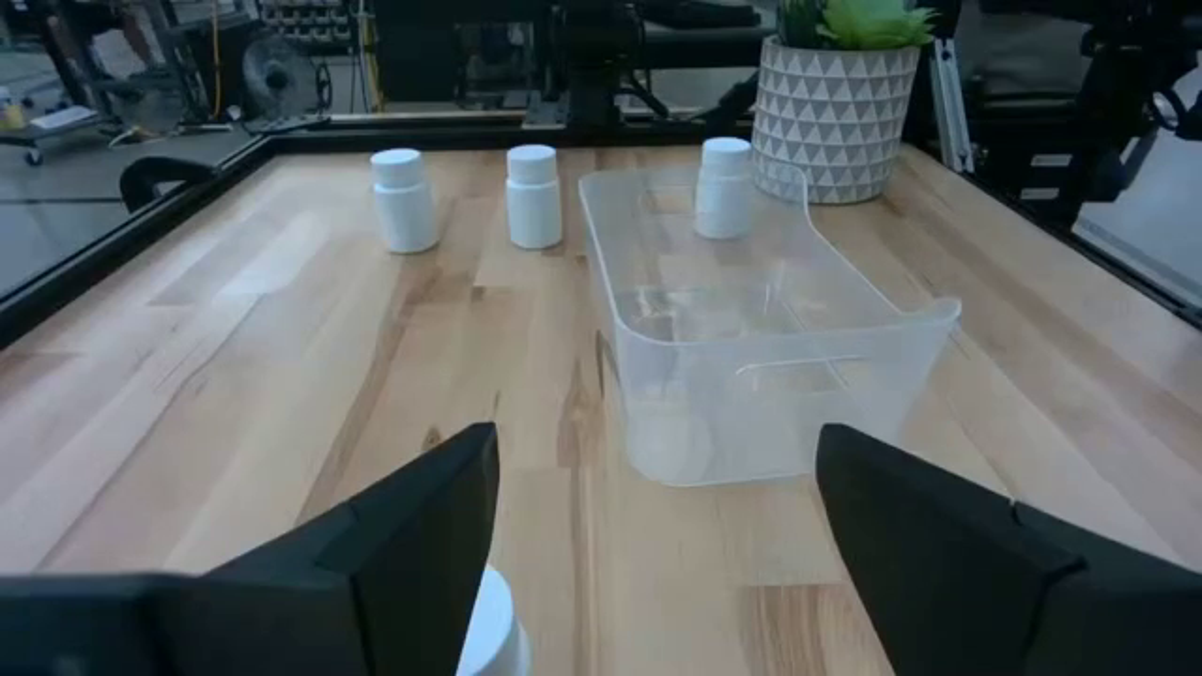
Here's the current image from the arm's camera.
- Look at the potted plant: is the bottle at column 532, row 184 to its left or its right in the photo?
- left
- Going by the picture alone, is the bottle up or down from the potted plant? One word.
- down
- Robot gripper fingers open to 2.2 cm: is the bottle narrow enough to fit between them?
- no
